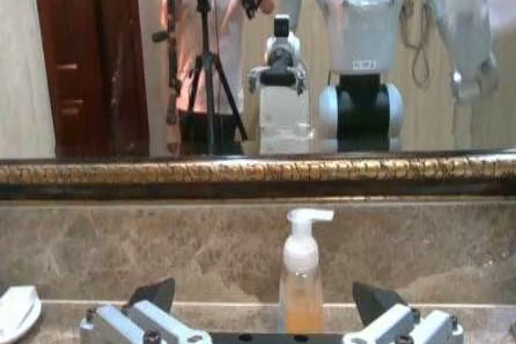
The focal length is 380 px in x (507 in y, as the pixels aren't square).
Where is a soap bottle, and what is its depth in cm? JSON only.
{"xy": [301, 288], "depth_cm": 43.8}
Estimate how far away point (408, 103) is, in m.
2.638
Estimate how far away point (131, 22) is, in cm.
186.5
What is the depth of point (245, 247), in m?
0.561
